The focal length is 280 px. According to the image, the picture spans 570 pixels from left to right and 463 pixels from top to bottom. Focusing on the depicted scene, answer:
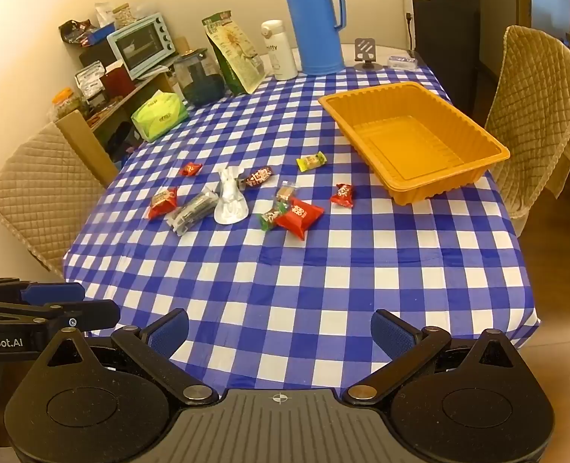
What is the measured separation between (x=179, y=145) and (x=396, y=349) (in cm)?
64.2

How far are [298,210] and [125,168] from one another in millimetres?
517

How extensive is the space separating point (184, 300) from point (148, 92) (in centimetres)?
140.3

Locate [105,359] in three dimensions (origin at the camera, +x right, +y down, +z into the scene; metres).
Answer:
(-0.059, 0.041, 0.071)

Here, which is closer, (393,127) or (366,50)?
(393,127)

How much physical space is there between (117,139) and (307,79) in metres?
1.070

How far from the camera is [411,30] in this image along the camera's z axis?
869 millimetres

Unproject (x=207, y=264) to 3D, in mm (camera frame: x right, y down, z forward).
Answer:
(-104, 45, 369)

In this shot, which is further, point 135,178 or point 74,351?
point 135,178

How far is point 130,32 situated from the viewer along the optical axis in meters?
1.003

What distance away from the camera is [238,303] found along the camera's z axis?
31.9cm

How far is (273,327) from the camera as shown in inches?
11.61

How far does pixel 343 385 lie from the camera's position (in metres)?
0.240

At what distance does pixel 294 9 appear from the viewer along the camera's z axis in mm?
592

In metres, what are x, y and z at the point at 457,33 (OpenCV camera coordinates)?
(0.701, -0.811, 0.763)

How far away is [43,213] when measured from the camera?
77.7 cm

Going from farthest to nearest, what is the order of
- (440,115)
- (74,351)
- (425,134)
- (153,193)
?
1. (153,193)
2. (425,134)
3. (440,115)
4. (74,351)

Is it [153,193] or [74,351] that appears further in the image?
[153,193]

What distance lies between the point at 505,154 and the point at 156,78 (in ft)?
5.000

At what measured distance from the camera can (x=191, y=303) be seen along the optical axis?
0.335m

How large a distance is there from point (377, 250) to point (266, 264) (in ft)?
0.452

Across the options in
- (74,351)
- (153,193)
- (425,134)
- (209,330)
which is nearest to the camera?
(74,351)

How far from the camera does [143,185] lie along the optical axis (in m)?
0.543
